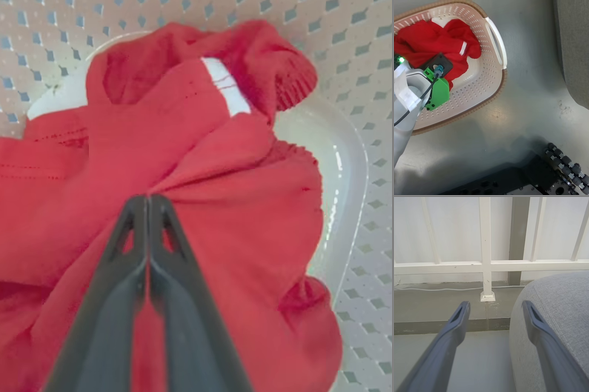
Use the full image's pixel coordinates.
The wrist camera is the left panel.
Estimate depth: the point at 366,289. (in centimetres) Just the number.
19.0
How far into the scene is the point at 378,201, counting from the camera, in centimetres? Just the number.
19.3
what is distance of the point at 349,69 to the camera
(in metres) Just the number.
0.169
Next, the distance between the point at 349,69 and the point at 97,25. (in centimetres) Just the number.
11.5
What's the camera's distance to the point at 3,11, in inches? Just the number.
4.9
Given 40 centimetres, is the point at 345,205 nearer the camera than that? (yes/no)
yes
